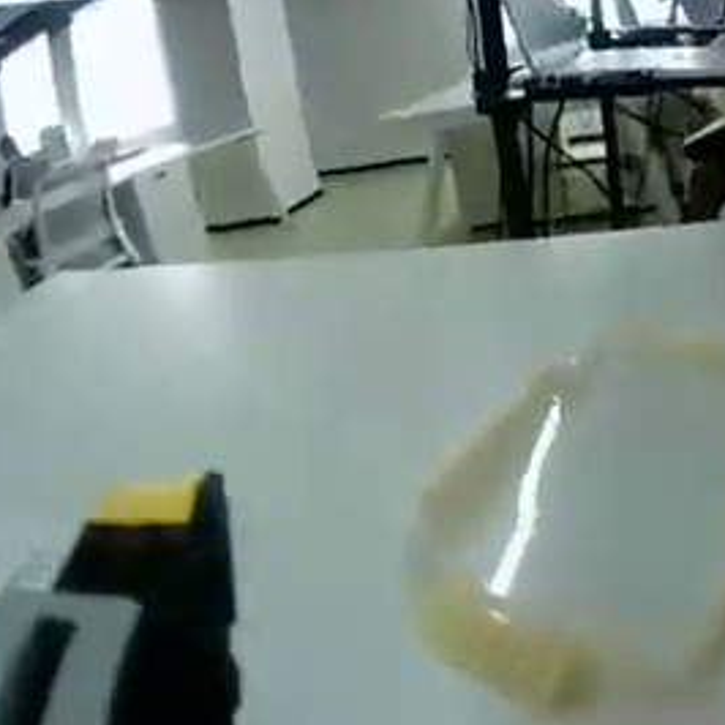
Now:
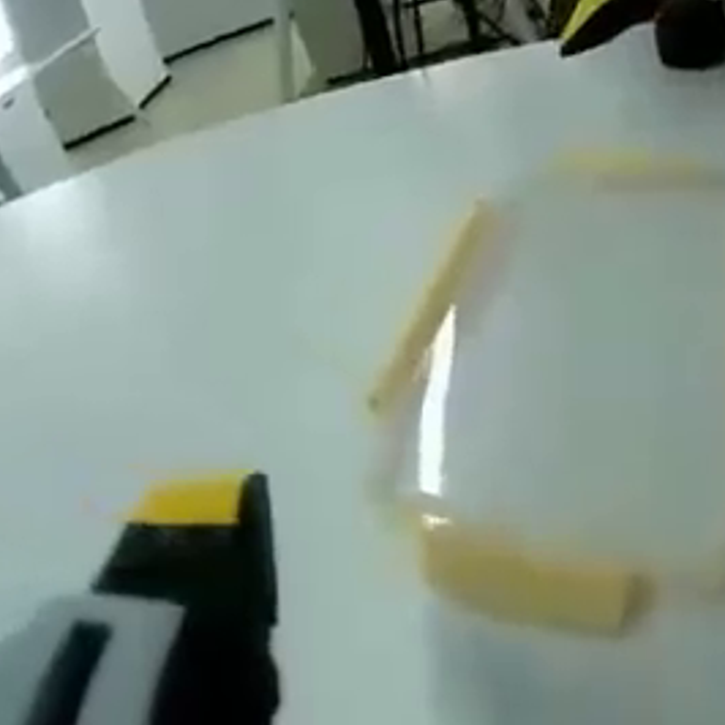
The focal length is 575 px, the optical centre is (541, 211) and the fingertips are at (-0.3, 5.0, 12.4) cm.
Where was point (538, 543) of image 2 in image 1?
[530, 624]
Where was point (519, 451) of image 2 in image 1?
[537, 561]
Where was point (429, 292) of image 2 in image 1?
[494, 427]
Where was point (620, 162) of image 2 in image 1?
[697, 342]
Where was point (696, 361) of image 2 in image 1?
[699, 516]
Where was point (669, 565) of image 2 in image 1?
[623, 662]
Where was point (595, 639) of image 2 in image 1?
[547, 711]
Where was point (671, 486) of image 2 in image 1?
[647, 605]
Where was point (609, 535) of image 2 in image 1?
[589, 628]
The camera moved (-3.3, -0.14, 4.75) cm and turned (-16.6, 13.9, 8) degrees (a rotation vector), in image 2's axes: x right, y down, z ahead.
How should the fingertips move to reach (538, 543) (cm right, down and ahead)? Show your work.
Match in image 1: (530, 624)
Lens distortion: too large to triangulate
Depth ≈ 16.0 cm
Right of the camera ≈ -0.1 cm
Down from the camera ≈ 10.5 cm
From the fingertips = (right, down, depth) − fingertips = (-0.1, 10.5, 16.0) − (-0.3, 5.0, 12.4) = (0.2, 5.5, 3.6) cm
Is that point where the fingertips would close? no
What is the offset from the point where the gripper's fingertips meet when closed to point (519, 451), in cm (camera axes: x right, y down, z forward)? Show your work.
Match in image 1: (537, 561)
Lens distortion: too large to triangulate
Depth ≈ 18.9 cm
Right of the camera ≈ -0.8 cm
Down from the camera ≈ 8.4 cm
From the fingertips = (right, down, depth) − fingertips = (-0.8, 8.4, 18.9) − (-0.3, 5.0, 12.4) = (-0.5, 3.4, 6.5) cm
Is that point where the fingertips would close? no
